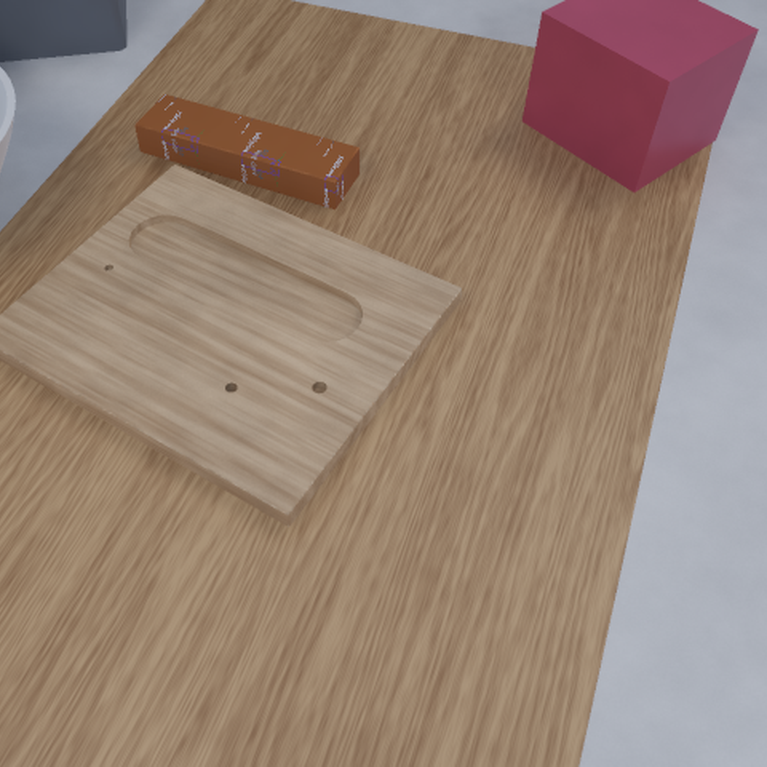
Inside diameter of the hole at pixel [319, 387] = 0.007m
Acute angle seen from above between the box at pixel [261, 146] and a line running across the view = 23°
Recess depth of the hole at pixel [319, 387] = 0.005m
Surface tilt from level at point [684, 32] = 0°
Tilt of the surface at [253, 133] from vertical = 90°
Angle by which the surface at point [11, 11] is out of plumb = 0°
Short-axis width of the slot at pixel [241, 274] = 0.036m
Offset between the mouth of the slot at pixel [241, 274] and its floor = 0.005m
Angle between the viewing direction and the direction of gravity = 38°
